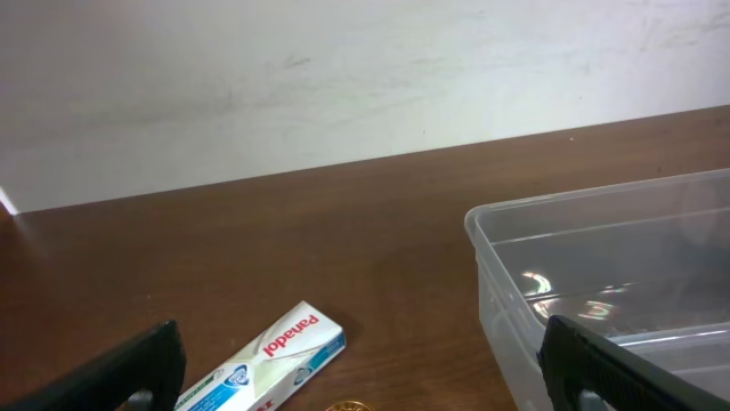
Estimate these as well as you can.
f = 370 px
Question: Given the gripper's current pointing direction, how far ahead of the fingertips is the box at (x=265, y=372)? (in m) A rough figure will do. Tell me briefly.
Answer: Something like 0.11 metres.

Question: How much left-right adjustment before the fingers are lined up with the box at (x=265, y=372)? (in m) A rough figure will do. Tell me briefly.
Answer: Roughly 0.07 metres to the left.

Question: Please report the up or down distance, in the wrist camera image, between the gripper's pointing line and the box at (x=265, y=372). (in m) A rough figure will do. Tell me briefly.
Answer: 0.14 metres down in the wrist view.

